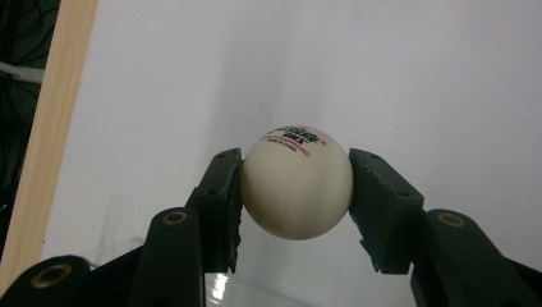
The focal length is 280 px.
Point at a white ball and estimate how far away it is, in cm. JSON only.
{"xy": [295, 175], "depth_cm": 7.2}
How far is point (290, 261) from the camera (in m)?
0.259
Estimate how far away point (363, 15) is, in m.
0.257
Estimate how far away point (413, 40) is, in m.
0.243
